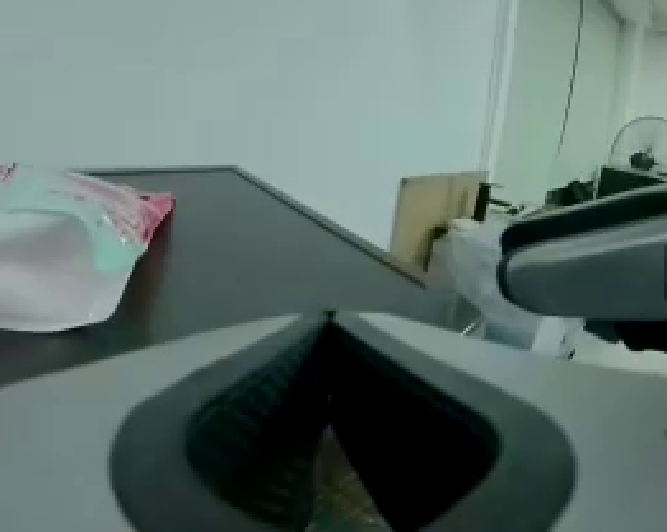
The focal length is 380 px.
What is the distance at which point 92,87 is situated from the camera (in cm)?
63.2

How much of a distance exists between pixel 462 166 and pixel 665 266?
5.193 feet

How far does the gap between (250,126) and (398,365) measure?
0.903 meters

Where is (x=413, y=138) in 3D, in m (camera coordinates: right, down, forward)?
(0.291, -0.437, 1.293)

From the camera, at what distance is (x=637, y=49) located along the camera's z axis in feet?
9.986

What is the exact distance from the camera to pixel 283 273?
34.8 centimetres

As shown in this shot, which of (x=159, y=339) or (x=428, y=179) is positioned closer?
(x=159, y=339)

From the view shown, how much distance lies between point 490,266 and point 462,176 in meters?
0.411

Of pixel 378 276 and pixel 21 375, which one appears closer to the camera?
pixel 21 375

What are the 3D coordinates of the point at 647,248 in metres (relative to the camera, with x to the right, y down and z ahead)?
(0.105, 0.002, 0.113)

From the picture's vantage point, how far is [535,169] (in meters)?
2.406

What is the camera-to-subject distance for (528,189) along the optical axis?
242.1cm

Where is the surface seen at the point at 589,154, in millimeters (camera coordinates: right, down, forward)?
(2488, -910, 3231)

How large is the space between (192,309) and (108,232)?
8.3 cm

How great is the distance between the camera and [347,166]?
1151 mm

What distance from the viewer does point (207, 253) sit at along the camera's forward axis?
0.362 metres

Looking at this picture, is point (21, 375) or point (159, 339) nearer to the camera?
point (21, 375)

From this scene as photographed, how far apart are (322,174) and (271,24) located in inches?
18.06

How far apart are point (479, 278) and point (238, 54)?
1125 mm

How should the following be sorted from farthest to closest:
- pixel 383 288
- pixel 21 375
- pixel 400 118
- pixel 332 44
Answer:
1. pixel 400 118
2. pixel 332 44
3. pixel 383 288
4. pixel 21 375

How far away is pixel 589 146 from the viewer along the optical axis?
3.136 meters

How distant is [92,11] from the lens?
552 millimetres

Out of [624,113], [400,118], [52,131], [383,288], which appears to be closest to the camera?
[383,288]
